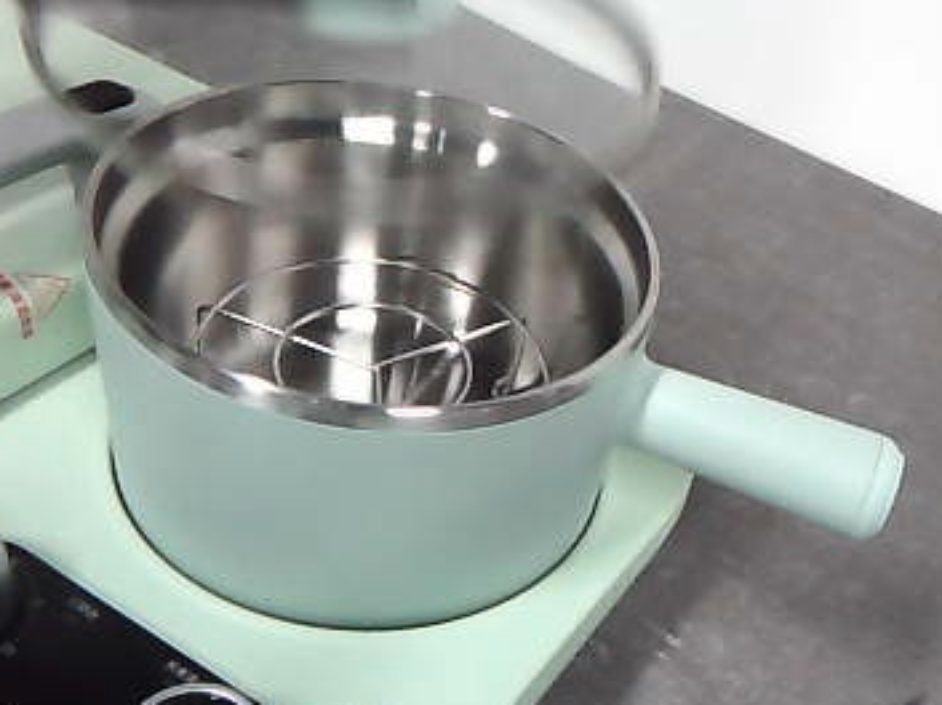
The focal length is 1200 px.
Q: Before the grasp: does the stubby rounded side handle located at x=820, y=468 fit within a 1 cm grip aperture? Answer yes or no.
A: no
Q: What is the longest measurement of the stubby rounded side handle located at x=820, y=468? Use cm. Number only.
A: 7.6
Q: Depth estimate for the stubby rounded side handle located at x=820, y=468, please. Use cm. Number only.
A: 33.9
